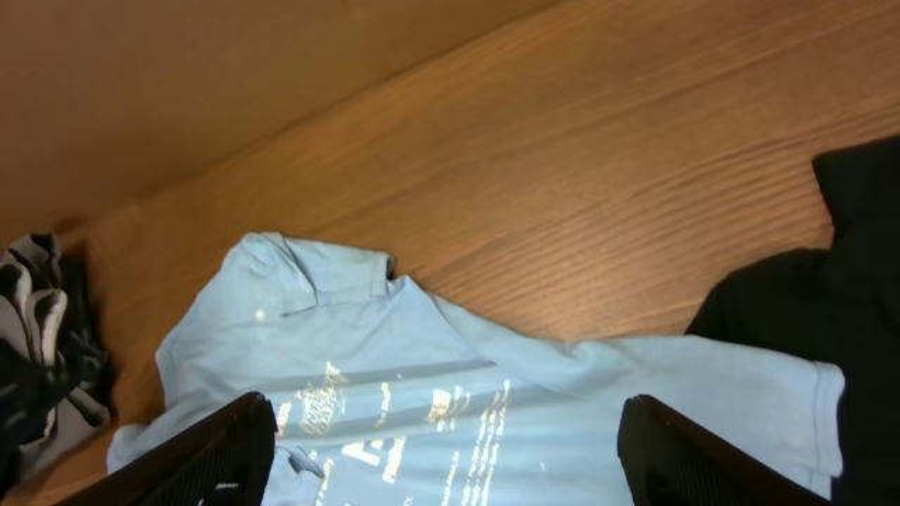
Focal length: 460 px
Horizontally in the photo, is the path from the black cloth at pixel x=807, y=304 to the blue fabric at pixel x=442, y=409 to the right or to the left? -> Left
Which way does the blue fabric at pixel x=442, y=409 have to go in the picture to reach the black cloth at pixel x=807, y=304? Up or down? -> Up
